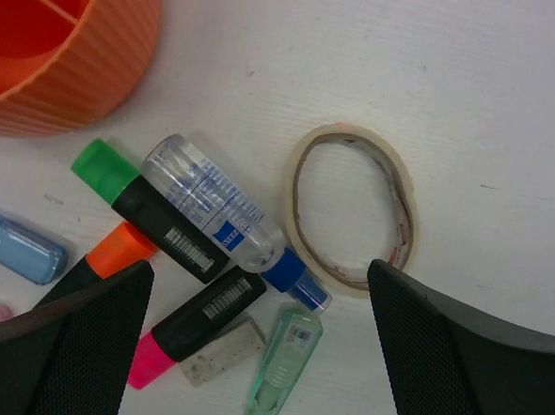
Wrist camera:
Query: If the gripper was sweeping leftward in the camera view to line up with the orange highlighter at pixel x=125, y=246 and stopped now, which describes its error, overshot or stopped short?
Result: Stopped short
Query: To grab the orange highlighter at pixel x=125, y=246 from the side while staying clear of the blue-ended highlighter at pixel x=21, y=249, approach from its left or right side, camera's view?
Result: Right
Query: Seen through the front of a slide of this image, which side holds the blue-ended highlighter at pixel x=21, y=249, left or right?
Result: Left
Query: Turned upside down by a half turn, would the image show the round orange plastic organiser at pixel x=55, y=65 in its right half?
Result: Yes
